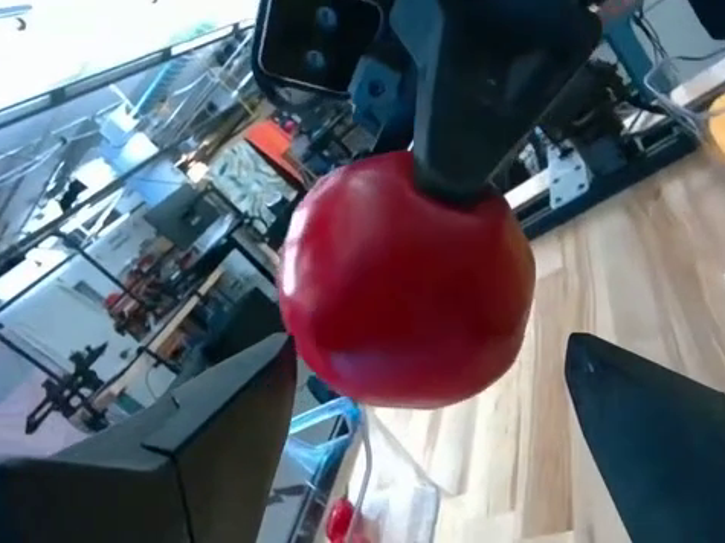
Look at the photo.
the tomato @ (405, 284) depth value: 11 centimetres
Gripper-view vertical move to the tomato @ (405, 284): up
